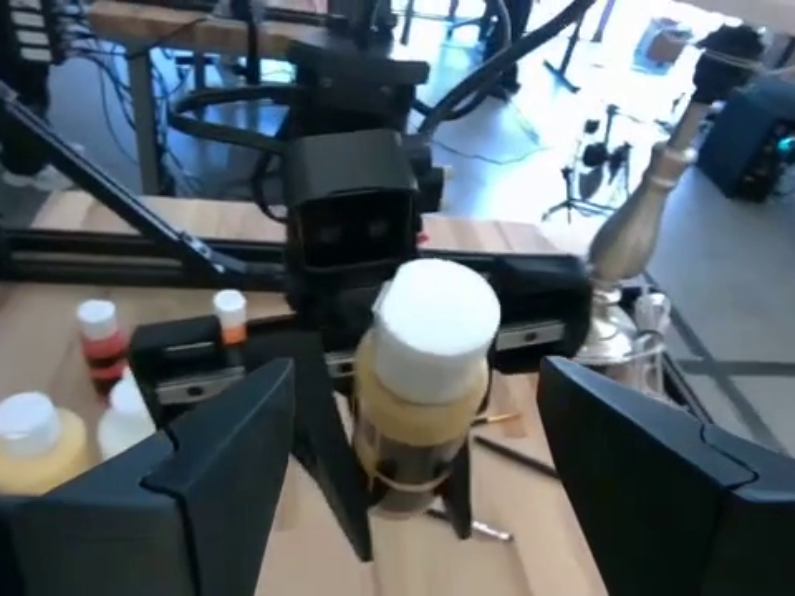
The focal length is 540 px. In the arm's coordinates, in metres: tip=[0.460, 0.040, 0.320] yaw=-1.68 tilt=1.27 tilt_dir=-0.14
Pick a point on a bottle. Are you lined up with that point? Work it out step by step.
Bottle: at (421, 373)
Spot straight below the gripper: (430, 384)
Error right in the picture ≈ -0.002 m
Error up in the picture ≈ 0.005 m
Picture right, in the arm's axes = (cos(yaw), sin(yaw)) = (cos(-1.68), sin(-1.68)) = (-0.109, -0.994)
Picture up, in the arm's axes = (-sin(yaw), cos(yaw)) = (0.994, -0.109)
Move = error right · picture right + error up · picture up = -0.002 · (-0.109, -0.994) + 0.005 · (0.994, -0.109) = (0.005, 0.001) m
New position = tip + move = (0.460, 0.040) + (0.005, 0.001) = (0.465, 0.041) m
Distance to move = √(0.005² + 0.001²) = 0.005 m
Lined up (within 0.02 m)? 0.005 < 0.02, so yes
